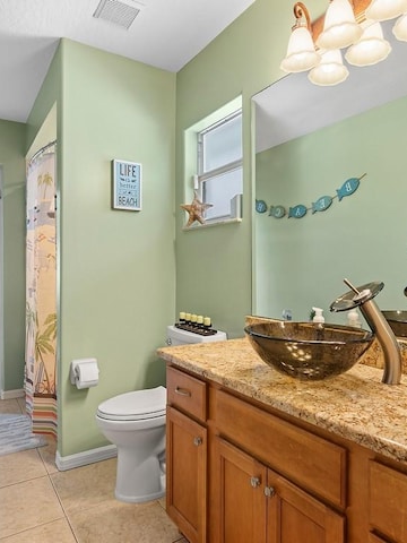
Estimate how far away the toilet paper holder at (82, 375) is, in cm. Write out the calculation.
Edge pixels: (84, 358), (84, 388)
Real span ≈ 18.6 cm
Span in pixels = 388 - 358 = 30 px
Focal length ≈ 370 px
Distance = focal length · real span / span in pixels = 370 · 18.6 / 30 = 229.4 cm
